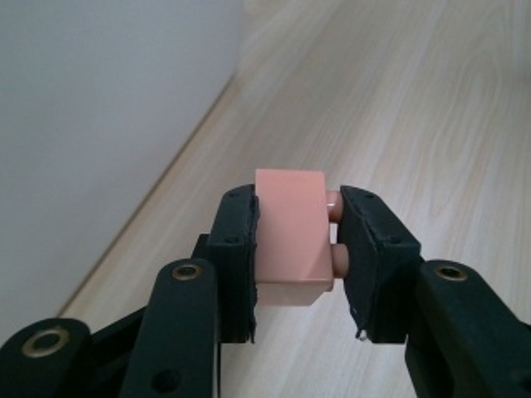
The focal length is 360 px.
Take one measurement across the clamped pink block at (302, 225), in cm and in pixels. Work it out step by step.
Physical span ≈ 3.9 cm
Edges: (302, 171), (302, 304)
Span in pixels = 304 - 171 = 133 px
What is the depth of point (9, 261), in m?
0.111
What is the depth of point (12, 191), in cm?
9.8
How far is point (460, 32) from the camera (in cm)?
30.7
